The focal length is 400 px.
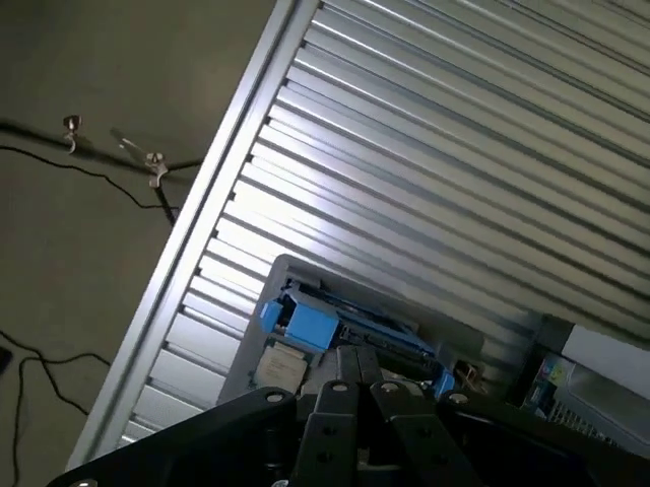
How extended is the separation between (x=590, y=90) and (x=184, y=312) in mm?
452

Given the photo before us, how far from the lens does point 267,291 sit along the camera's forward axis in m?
0.38

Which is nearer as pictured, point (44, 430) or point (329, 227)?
point (329, 227)

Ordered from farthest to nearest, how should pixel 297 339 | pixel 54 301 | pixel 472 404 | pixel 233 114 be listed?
pixel 54 301 → pixel 233 114 → pixel 297 339 → pixel 472 404

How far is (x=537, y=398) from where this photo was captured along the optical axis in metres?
0.35

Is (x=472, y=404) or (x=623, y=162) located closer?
(x=472, y=404)

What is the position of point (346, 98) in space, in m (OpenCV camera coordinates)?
(0.021, -0.143, 0.383)

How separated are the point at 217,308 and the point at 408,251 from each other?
194 mm

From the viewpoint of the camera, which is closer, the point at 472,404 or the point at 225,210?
the point at 472,404

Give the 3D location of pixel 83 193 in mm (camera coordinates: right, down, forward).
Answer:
(-751, -170, 1235)

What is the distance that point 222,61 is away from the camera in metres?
1.23

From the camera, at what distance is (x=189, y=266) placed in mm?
386

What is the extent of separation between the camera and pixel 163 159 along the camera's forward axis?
2.854 feet

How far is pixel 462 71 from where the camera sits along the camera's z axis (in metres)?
0.38

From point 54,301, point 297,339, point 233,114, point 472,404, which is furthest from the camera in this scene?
point 54,301

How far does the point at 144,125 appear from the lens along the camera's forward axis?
123.5 centimetres

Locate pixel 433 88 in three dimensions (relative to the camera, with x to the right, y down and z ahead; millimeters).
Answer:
(105, -154, 384)

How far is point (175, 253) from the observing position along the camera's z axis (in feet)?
1.26

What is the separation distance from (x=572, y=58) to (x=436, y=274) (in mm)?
248

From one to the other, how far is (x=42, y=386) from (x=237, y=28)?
1.28 metres

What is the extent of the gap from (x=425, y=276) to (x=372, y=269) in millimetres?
52

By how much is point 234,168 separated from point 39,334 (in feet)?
4.04

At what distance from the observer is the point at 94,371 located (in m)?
1.24
